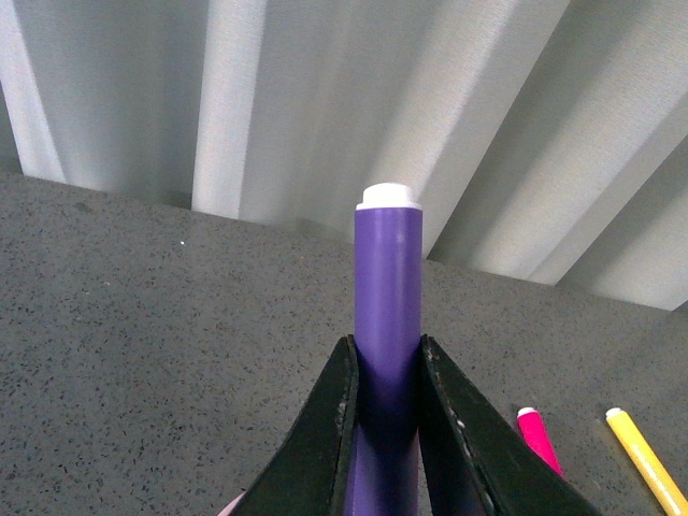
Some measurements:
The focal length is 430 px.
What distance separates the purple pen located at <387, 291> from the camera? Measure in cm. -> Roughly 8.9 cm from the viewpoint.
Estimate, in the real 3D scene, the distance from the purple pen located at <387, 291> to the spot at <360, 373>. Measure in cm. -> That's roughly 1.8 cm.
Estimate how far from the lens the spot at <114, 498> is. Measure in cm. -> Maybe 20.8 cm.
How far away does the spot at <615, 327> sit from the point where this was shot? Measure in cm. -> Around 45.8 cm.
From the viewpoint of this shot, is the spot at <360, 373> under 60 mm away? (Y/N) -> N.
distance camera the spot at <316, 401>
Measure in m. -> Its depth is about 0.074 m.
